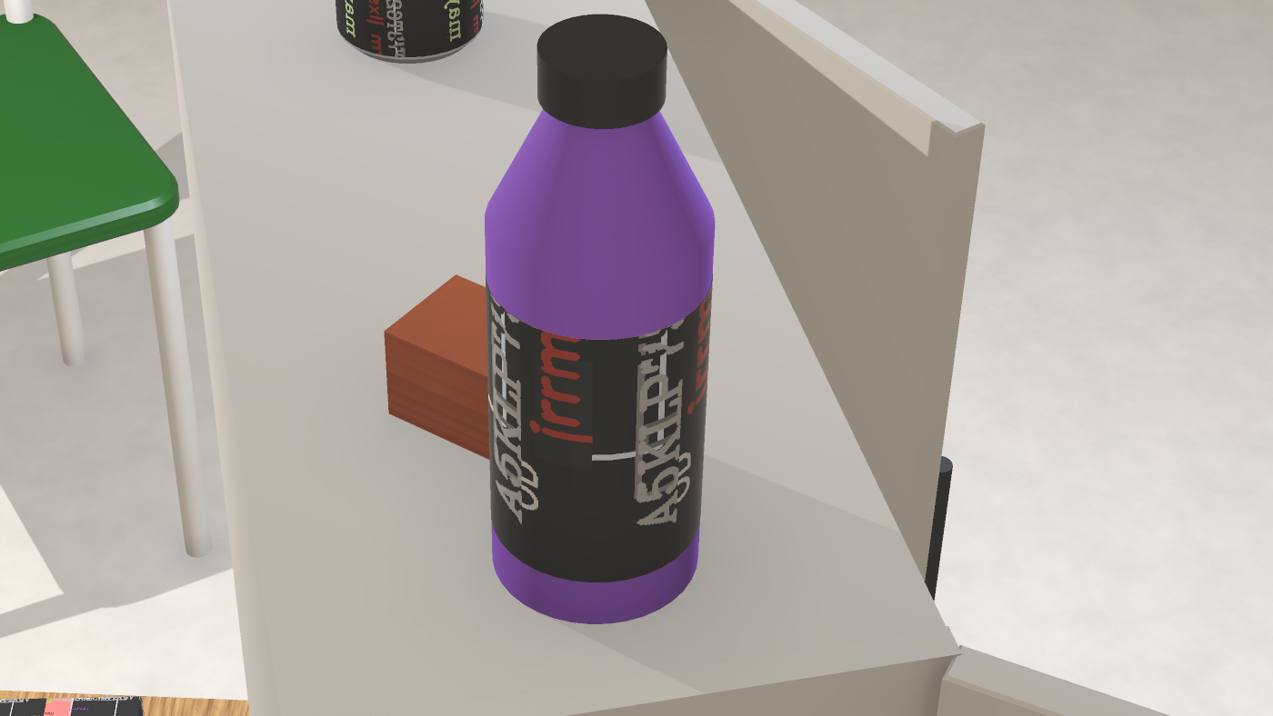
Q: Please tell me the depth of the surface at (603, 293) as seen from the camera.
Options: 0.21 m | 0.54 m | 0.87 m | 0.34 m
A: 0.54 m
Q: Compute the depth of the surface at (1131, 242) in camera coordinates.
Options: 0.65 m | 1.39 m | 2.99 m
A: 2.99 m
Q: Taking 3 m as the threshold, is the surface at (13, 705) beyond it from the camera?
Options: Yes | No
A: No
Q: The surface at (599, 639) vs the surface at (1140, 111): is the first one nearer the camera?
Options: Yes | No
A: Yes
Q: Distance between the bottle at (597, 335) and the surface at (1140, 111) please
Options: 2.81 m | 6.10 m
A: 2.81 m
